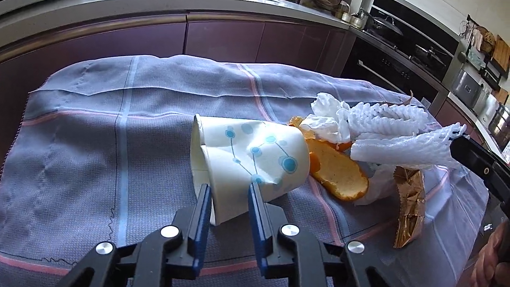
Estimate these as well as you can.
Query: For the gold wrapper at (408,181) to be kept by the crop, which half of the frame should be trimmed off, right or left?
Result: Left
Query: If the gold wrapper and the paper cup traded places, would the paper cup end up to the right or left of the gold wrapper?
Result: Right
